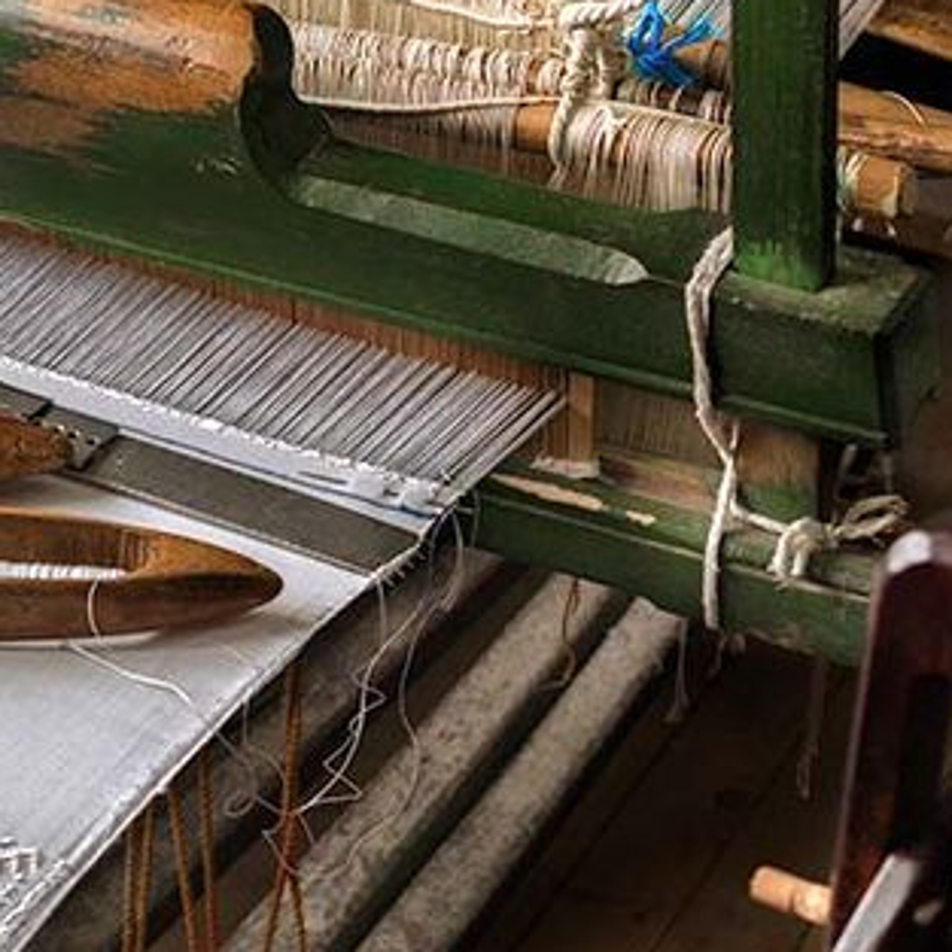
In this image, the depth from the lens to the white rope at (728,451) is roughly 188.5 cm.
